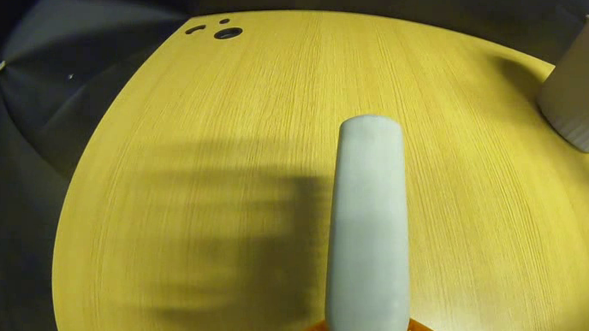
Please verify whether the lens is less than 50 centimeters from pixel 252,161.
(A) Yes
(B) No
(A) Yes

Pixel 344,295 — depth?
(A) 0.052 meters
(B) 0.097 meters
(B) 0.097 meters

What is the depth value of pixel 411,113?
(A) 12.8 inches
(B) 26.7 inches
(A) 12.8 inches

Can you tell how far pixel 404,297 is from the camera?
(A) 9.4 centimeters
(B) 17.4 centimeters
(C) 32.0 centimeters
(A) 9.4 centimeters

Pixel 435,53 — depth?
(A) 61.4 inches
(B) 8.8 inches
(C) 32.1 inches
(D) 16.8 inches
(D) 16.8 inches

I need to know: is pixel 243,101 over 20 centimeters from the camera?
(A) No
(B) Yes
(B) Yes

